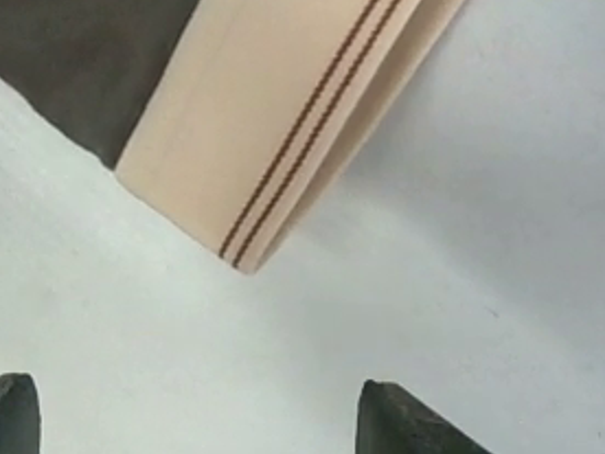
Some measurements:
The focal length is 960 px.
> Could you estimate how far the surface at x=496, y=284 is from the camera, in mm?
217
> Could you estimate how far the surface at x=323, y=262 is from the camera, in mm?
226
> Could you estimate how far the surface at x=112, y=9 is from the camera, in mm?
205
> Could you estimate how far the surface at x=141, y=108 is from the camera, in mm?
215
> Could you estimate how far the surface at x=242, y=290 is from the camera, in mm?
236
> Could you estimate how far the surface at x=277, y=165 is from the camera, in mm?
214
